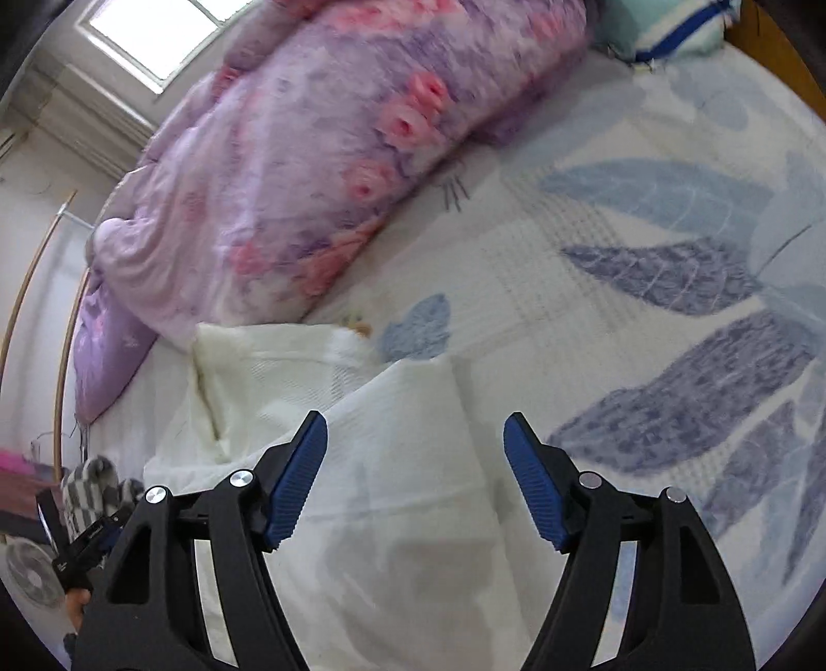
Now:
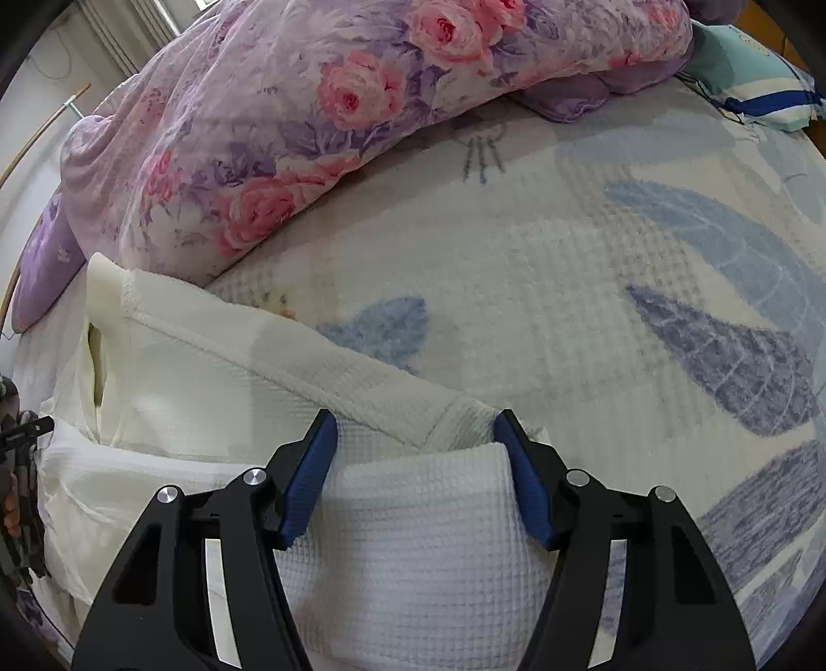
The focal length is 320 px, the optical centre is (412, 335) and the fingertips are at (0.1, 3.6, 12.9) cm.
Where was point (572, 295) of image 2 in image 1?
[526, 266]
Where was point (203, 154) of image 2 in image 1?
[282, 242]
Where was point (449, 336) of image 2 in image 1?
[462, 310]
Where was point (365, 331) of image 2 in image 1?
[416, 321]
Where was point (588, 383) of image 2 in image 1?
[548, 313]
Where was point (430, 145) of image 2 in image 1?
[419, 193]
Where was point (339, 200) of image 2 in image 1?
[374, 247]
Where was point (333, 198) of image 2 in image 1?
[369, 246]
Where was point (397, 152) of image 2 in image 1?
[399, 204]
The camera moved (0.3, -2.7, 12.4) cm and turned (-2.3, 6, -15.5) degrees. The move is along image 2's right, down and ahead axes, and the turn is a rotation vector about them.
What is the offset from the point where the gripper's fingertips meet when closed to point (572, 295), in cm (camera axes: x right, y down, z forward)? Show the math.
Same point in image 1: (526, 266)
Lens distortion: small
Corrected for the turn = (526, 266) rotated by (2.3, -6, 15.5) degrees = (506, 283)
Parallax in x = 506 - 572 = -66 px
Pixels from centre = 506 - 412 = 94 px
Depth = (focal length · move right - pixels from centre · move ahead) / parallax = (320 · 0.3 - 94 · 12.4) / (-66) = (96 - 1165.6) / (-66) = -1069.6 / (-66) = 16.2 cm
Right of the camera ≈ 8.9 cm
Down from the camera ≈ -2.3 cm
From the fingertips = (right, down, depth) - fingertips = (8.9, -2.3, 16.2) - (0.1, 3.6, 12.9) = (8.8, -5.9, 3.3) cm
Between the fingers? no
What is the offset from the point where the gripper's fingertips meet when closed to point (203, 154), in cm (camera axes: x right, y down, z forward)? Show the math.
Same point in image 1: (282, 242)
Lens distortion: too large to triangulate
Estimated depth ≈ 16.6 cm
Right of the camera ≈ -15.2 cm
Down from the camera ≈ -13.2 cm
From the fingertips = (right, down, depth) - fingertips = (-15.2, -13.2, 16.6) - (0.1, 3.6, 12.9) = (-15.3, -16.8, 3.7) cm
Between the fingers? no
